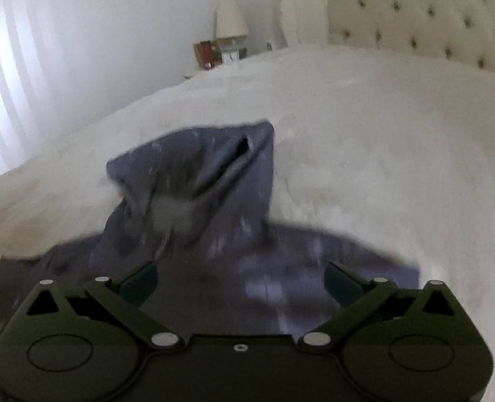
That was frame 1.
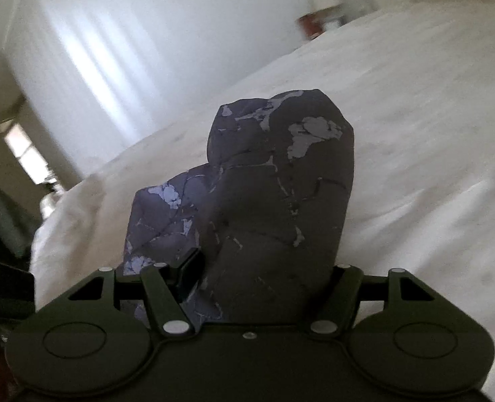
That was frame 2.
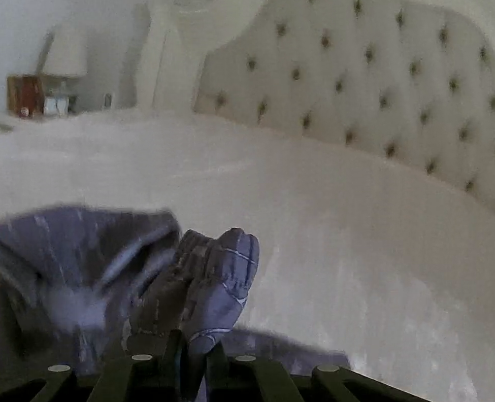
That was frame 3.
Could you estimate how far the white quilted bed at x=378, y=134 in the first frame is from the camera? Approx. 38.1 cm
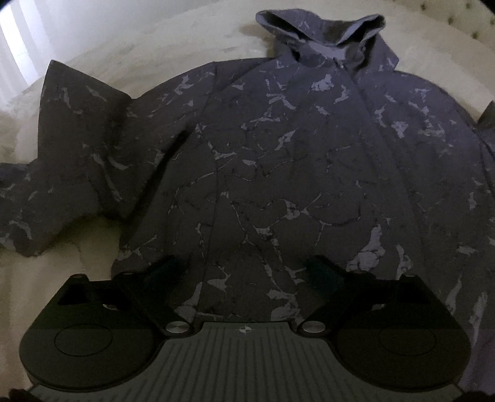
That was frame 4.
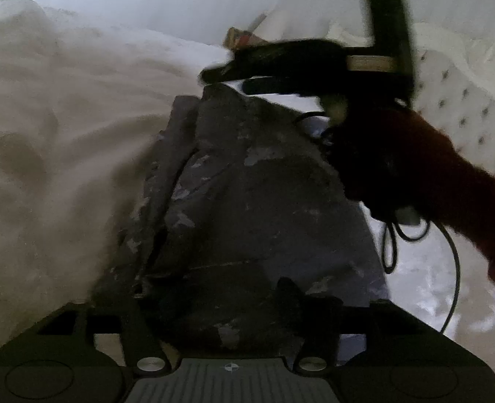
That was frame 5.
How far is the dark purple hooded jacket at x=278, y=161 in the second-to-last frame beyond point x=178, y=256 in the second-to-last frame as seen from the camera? Approx. 3.8 cm
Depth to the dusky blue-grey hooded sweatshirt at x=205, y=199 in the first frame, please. Approx. 27.1 cm
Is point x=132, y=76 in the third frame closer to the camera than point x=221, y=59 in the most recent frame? No
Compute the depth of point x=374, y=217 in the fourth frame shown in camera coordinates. Approx. 14.3 cm
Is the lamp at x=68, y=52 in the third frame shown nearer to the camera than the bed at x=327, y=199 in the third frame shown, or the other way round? The bed
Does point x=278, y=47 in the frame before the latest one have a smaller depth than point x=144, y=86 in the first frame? Yes
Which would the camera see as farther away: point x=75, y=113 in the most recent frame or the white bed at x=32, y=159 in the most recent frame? Point x=75, y=113 in the most recent frame
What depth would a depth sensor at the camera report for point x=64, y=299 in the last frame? Approx. 11.5 cm
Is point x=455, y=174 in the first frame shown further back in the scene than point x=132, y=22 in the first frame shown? No
